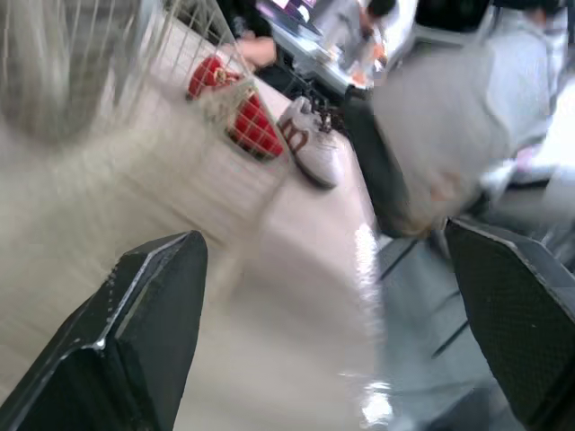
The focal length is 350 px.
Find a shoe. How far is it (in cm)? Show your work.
Location: (304, 125)
Edge pixels: (293, 154), (332, 134)
Size in pixels = √((332 - 293)² + (154 - 134)²) = 44 px
True size ≈ 6.8 cm
Depth = focal length × true size / size in pixels = 350 × 6.8 / 44 = 54.1 cm
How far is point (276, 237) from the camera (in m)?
0.357
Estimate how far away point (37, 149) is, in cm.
26.8
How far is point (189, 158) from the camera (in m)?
0.373
